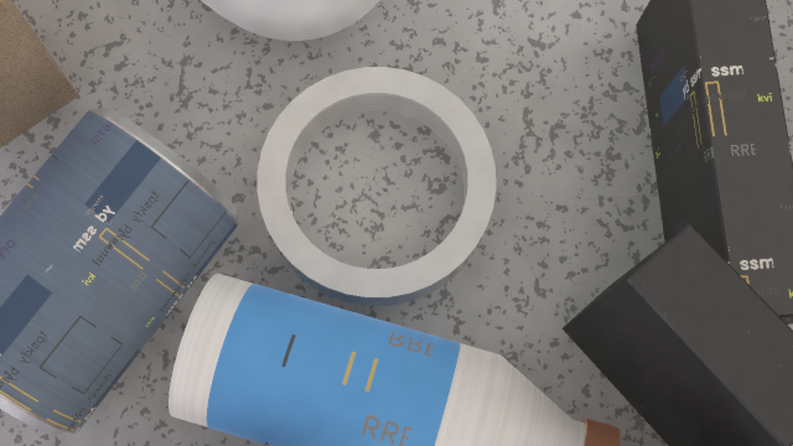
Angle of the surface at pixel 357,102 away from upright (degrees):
0
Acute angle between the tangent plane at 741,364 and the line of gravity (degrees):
90
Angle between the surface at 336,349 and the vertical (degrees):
68
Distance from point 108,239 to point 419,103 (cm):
14.2
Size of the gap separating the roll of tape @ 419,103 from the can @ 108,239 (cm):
1.0
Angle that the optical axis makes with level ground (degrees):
77
